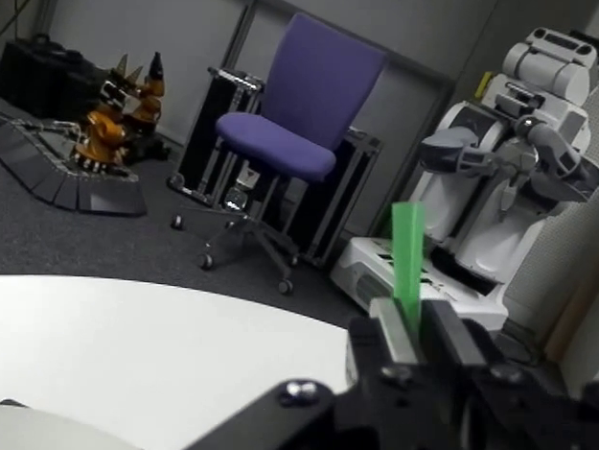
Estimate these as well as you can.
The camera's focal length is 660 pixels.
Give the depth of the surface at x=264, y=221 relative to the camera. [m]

I'd say 3.12 metres.

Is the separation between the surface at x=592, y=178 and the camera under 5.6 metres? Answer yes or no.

Yes

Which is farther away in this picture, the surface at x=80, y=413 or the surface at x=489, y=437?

The surface at x=80, y=413, it's more distant.

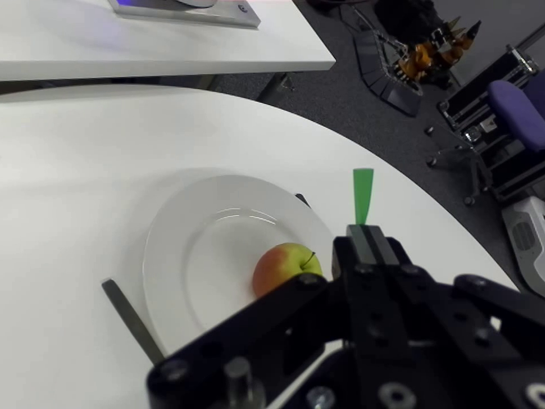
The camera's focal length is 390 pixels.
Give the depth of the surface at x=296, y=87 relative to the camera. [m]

I'd say 2.08 metres.

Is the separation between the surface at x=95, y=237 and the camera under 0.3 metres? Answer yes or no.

No

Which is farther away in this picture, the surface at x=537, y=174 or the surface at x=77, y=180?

The surface at x=537, y=174, it's more distant.

